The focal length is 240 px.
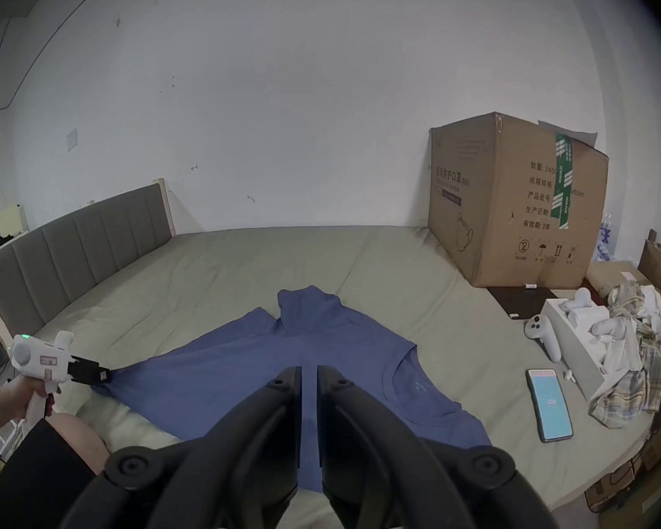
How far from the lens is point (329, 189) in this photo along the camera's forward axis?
1170 mm

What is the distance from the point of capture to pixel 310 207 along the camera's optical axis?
121.7cm

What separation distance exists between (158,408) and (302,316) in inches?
14.51

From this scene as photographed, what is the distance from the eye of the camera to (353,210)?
120.1cm

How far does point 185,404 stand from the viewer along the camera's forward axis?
317mm

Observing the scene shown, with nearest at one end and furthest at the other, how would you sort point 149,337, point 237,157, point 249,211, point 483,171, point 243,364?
point 243,364 → point 149,337 → point 483,171 → point 237,157 → point 249,211

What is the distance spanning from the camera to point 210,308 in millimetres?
588

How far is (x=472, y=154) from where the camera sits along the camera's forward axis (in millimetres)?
619

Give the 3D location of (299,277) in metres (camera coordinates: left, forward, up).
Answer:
(0.094, 0.730, -0.039)

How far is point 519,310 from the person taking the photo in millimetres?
524

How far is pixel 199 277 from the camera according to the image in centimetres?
75.8

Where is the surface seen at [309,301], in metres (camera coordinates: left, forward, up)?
(0.051, 0.600, -0.093)

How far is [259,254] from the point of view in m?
0.909

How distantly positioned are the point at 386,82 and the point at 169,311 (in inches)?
50.16

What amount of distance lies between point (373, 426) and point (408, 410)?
333 mm

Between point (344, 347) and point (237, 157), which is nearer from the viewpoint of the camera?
point (344, 347)

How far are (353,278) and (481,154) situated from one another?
53.4 centimetres

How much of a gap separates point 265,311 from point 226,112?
109.0cm

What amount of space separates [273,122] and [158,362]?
1.126 metres

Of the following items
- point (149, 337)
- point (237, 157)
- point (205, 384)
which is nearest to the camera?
point (205, 384)

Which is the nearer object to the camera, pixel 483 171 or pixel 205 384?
pixel 205 384

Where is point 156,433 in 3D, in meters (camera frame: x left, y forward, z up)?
(0.275, 0.255, -0.276)

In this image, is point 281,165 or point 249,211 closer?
point 281,165
